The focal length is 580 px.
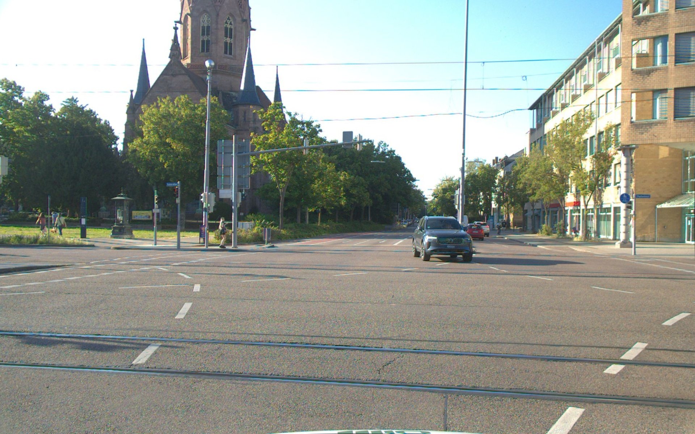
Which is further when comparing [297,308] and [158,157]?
[158,157]

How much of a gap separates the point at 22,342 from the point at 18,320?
1618mm

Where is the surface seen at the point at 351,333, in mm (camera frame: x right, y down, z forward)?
(-19, 1513, 7703)

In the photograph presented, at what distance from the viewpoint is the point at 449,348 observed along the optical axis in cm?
703

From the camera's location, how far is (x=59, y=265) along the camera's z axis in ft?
58.2

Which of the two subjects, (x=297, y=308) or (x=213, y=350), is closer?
(x=213, y=350)

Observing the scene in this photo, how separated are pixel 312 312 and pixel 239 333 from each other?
164 centimetres

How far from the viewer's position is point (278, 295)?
36.5 feet

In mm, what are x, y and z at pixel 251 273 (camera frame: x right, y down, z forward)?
(-2790, 1575, 15978)

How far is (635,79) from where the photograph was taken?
134 feet

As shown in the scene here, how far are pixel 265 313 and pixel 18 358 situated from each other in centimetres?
358

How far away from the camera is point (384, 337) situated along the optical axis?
299 inches

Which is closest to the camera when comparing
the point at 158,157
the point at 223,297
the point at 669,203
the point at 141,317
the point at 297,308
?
the point at 141,317

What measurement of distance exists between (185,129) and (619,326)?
206 ft

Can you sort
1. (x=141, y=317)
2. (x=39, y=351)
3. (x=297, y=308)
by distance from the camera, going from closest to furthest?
1. (x=39, y=351)
2. (x=141, y=317)
3. (x=297, y=308)

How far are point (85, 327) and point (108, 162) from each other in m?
71.5

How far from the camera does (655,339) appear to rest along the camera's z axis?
7555 mm

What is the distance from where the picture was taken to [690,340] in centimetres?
752

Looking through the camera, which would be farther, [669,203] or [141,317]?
[669,203]

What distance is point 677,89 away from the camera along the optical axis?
39.6m

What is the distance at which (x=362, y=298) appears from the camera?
431 inches

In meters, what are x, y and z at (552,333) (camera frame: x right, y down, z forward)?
(2.66, 1.53, 7.80)

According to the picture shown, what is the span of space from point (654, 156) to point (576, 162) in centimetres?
635
